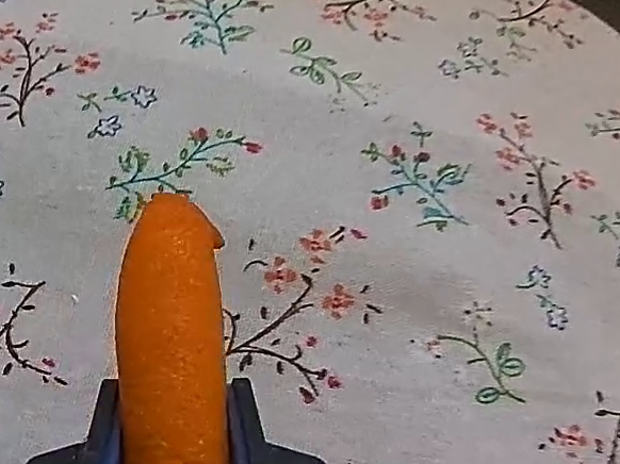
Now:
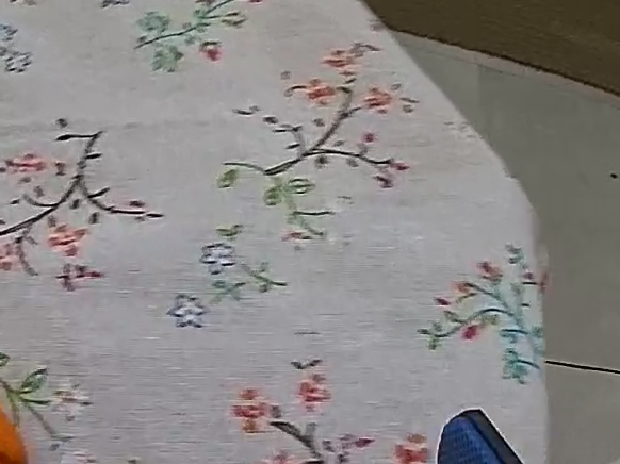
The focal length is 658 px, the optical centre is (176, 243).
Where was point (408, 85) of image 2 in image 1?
out of view
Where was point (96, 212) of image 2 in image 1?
out of view
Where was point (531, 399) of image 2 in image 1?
out of view
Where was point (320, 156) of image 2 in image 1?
out of view
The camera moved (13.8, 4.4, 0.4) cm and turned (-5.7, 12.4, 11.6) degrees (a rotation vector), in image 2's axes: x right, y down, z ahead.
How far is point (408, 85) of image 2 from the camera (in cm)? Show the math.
Match in image 1: out of view, so can't triangulate
Depth ≈ 21.7 cm
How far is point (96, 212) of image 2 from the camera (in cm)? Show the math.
Match in image 1: out of view, so can't triangulate
Depth ≈ 18.9 cm
